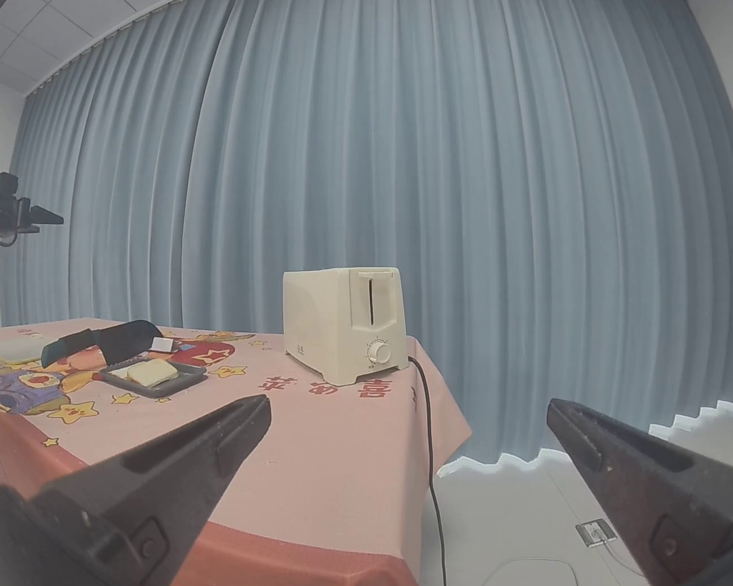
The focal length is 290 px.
Operator: Estimate how far from the lens the spot at pixel [292, 131] is. Report lengths in m. Leave out the unit.
Robot: 1.254
Operator: Estimate the distance from the camera to the spot at pixel [309, 230]. Report lengths in m. Leave out the unit.
Robot: 1.251
Operator: 0.24 m — is the spot at pixel [398, 392] closer than that to the camera? Reply YES or NO.
Robot: NO
Operator: Please tell me the depth of the spot at pixel [542, 301] as seen from the camera. Report lengths in m. Leave out the unit.
Robot: 1.107
Operator: From the camera's viewpoint, is the spot at pixel [268, 506] closer in than the spot at pixel [674, 351]? Reply YES or NO.
Robot: YES
Operator: I'd like the distance from the camera to the spot at pixel [237, 481]. Report lengths in m. Leave out the unit.
Robot: 0.202
